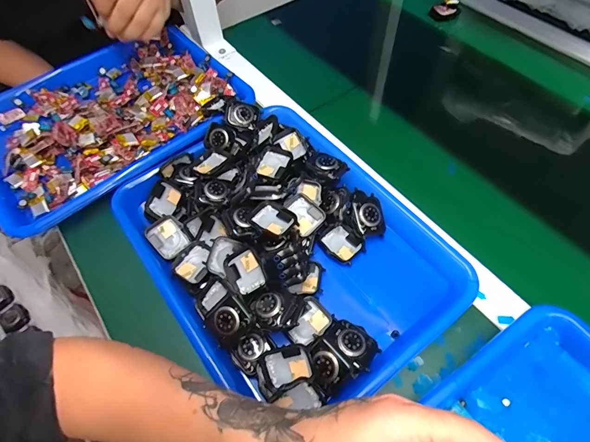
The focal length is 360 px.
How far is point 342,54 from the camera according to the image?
32.73 inches

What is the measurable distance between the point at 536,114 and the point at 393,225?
473mm

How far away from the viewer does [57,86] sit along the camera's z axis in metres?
0.532

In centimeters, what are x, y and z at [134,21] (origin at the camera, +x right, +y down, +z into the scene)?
(-20.7, -25.8, 46.7)

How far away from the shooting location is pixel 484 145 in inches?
38.71

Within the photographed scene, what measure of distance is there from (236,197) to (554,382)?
33.2cm

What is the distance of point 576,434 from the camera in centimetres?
28.8

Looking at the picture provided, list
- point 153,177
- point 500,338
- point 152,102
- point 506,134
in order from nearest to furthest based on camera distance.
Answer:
point 500,338 < point 153,177 < point 152,102 < point 506,134

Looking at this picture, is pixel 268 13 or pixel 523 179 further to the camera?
pixel 523 179

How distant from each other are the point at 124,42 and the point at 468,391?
0.593m

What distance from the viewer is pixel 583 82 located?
576 millimetres

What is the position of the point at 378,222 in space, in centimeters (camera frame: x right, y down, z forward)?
(8.7, 0.2, 37.8)

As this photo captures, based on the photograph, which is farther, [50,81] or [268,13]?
[268,13]

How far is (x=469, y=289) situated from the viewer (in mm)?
333

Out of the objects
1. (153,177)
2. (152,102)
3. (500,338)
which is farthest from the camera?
(152,102)

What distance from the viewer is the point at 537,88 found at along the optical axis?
2.075 ft

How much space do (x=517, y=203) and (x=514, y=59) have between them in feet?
1.741

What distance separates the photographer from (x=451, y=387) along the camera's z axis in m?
0.294

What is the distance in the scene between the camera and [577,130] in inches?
24.69

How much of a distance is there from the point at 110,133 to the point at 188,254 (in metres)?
0.205

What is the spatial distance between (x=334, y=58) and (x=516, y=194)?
631mm

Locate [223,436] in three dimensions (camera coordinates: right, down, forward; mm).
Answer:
(-44, 131, 220)

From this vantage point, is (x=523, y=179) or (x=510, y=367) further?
(x=523, y=179)
